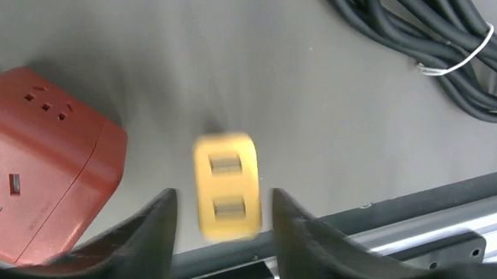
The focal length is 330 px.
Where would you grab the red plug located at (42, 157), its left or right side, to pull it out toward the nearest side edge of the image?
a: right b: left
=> b: left
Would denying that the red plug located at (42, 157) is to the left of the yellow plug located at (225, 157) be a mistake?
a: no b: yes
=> b: yes
